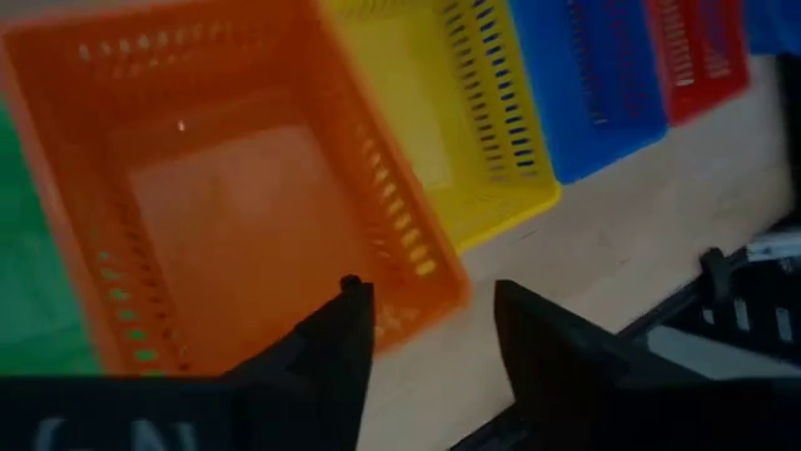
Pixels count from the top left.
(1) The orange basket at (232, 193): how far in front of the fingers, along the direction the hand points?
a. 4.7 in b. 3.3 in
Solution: a
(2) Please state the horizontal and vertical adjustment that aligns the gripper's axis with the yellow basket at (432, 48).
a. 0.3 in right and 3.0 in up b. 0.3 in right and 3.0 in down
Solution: a
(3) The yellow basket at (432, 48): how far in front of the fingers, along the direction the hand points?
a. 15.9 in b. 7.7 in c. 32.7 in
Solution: b
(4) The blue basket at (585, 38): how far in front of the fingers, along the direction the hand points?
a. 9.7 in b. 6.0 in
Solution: a
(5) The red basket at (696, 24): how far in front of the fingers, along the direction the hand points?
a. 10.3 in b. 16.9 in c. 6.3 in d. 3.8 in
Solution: a
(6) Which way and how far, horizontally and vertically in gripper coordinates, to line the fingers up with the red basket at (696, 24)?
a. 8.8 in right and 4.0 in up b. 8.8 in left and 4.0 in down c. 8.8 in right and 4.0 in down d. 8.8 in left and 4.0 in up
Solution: a
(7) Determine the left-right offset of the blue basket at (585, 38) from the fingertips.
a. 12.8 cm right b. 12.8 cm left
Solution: a
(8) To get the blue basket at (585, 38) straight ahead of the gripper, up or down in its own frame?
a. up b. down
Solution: a
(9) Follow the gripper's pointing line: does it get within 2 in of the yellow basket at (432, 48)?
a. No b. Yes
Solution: a
